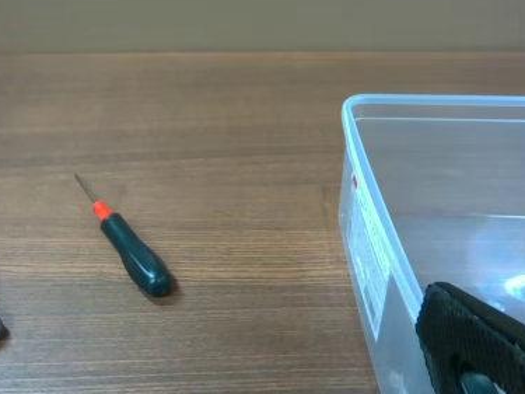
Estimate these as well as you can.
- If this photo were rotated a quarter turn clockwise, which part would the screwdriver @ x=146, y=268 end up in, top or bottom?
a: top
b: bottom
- a
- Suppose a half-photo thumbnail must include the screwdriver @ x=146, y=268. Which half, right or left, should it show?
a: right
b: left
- b
